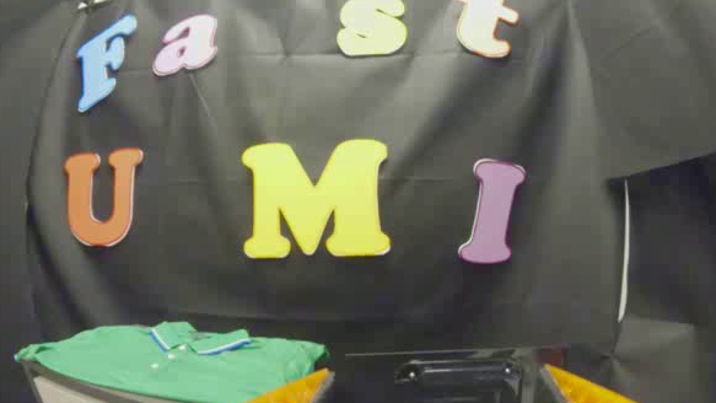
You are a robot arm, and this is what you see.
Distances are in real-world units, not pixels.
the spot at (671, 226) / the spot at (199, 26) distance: 146.5 cm
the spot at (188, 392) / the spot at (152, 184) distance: 80.6 cm
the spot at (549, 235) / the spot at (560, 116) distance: 37.9 cm
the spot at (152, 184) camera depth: 101.9 cm
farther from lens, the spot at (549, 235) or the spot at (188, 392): The spot at (549, 235)
